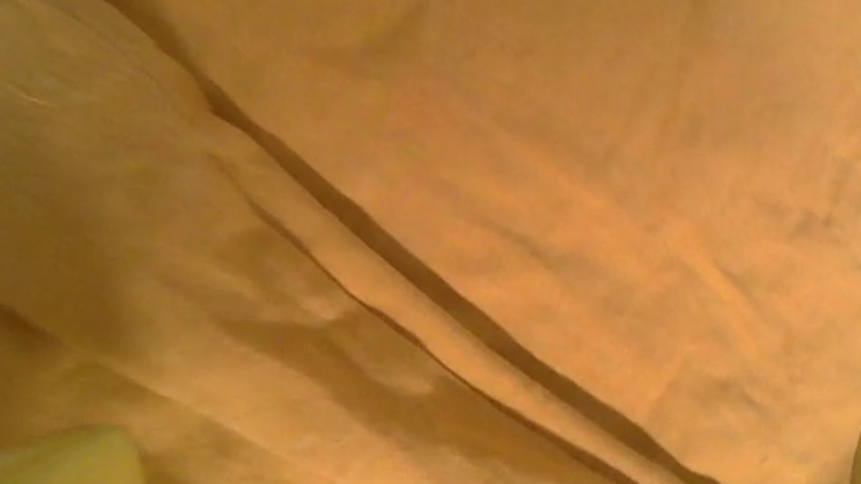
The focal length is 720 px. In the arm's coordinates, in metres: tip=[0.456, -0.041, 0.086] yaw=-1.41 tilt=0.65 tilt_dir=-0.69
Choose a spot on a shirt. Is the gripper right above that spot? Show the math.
Shirt: pixel (624, 61)
Going straight down, the gripper lands at: (338, 341)
Offset right in the image ≈ 0.076 m
Offset up in the image ≈ 0.063 m
Image right, in the arm's axes = (cos(yaw), sin(yaw)) = (cos(-1.41), sin(-1.41)) = (0.160, -0.987)
Image up, in the arm's axes = (-sin(yaw), cos(yaw)) = (0.987, 0.160)
Move = offset right × image right + offset up × image up = 0.076 × (0.160, -0.987) + 0.063 × (0.987, 0.160) = (0.074, -0.065) m
Target = tip + move = (0.456, -0.041) + (0.074, -0.065) = (0.530, -0.106) m
Distance to move = √(0.074² + (-0.065)²) = 0.098 m
Lined up (within 0.02 m)? 0.098 ≥ 0.02, so no
